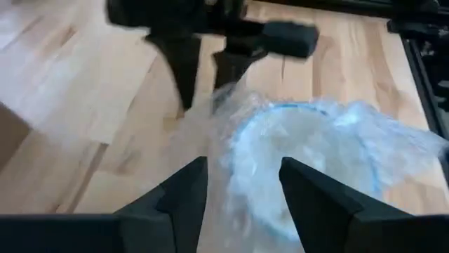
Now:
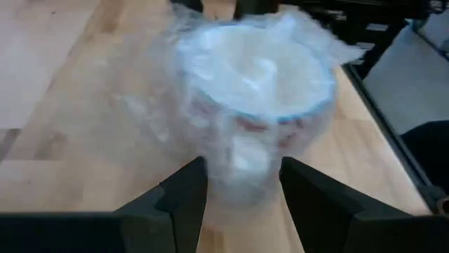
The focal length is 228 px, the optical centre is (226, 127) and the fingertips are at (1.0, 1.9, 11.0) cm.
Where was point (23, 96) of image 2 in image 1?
[112, 113]
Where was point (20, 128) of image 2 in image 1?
[109, 144]
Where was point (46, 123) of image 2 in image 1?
[129, 140]
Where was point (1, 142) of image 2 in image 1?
[96, 154]
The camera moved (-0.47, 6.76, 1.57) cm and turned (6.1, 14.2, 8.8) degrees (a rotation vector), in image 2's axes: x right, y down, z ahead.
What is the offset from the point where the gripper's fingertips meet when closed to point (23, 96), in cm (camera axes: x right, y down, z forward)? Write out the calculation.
In image 1: (112, 113)
Lens distortion: small
Corrected for the turn = (112, 113) rotated by (-6.1, -14.2, -8.8) degrees = (30, 163)
Parallax in y = 163 - 96 = 67 px
Pixels from centre = 163 - 127 = 36 px
Depth = (focal length * move down - pixels from centre * move ahead) / parallax = (228 * 6.76 - 36 * 1.57) / 67 = (1541.28 - 56.52) / 67 = 1484.76 / 67 = 22.2 cm
Right of the camera ~ -20.1 cm
Down from the camera ~ -3.1 cm
From the fingertips = (right, down, depth) - fingertips = (-20.1, -3.1, 22.2) - (1.0, 1.9, 11.0) = (-21.1, -5.0, 11.2) cm
Between the fingers? no
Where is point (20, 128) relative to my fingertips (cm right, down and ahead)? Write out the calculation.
In image 1: (109, 144)
Lens distortion: small
Corrected for the turn = (109, 144) rotated by (-6.1, -14.2, -8.8) degrees = (29, 201)
Parallax in y = 201 - 128 = 73 px
Pixels from centre = 201 - 127 = 74 px
Depth = (focal length * move down - pixels from centre * move ahead) / parallax = (228 * 6.76 - 74 * 1.57) / 73 = (1541.28 - 116.18) / 73 = 1425.1 / 73 = 19.5 cm
Right of the camera ~ -17.9 cm
Down from the camera ~ 0.1 cm
From the fingertips = (right, down, depth) - fingertips = (-17.9, 0.1, 19.5) - (1.0, 1.9, 11.0) = (-18.9, -1.8, 8.5) cm
Between the fingers? no
